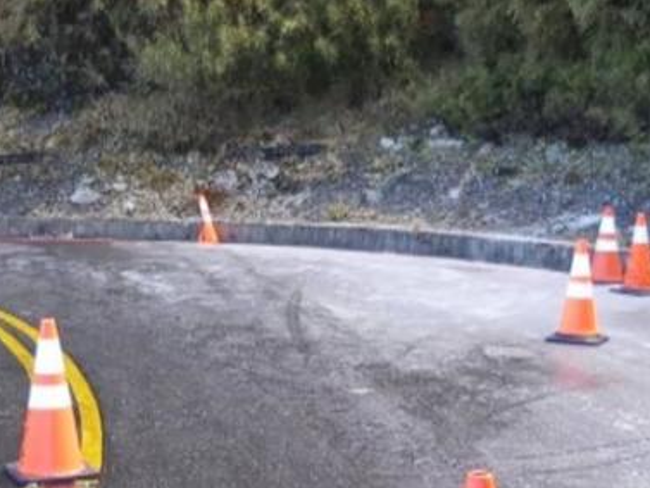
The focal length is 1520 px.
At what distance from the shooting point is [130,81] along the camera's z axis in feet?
82.3

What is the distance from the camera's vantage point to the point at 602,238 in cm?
1377

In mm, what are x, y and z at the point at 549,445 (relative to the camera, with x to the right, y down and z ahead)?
(1169, 1061, 8138)

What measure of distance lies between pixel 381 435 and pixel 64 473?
6.09 ft

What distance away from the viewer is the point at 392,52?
2228 centimetres

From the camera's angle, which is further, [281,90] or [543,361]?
[281,90]

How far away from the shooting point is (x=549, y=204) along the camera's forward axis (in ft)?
57.4

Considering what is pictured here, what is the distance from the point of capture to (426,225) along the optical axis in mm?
18016

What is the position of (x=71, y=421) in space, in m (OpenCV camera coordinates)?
(-1.27, 0.89, 7.52)

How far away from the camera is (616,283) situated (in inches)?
544

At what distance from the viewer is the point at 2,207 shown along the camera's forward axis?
2313 cm

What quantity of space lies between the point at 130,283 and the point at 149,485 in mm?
7859

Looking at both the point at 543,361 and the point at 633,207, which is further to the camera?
the point at 633,207

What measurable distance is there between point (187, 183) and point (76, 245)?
10.2 ft

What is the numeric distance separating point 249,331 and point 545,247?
4766mm

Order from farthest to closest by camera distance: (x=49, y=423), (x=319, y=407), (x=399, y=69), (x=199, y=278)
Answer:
1. (x=399, y=69)
2. (x=199, y=278)
3. (x=319, y=407)
4. (x=49, y=423)

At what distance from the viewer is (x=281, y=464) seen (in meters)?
7.69

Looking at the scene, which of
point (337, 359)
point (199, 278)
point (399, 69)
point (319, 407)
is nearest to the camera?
point (319, 407)

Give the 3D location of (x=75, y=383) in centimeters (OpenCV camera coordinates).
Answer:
(-162, 91, 973)

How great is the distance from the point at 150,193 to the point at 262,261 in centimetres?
584

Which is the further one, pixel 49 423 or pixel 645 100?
pixel 645 100

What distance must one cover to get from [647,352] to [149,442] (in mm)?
4107

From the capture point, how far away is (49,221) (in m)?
21.6
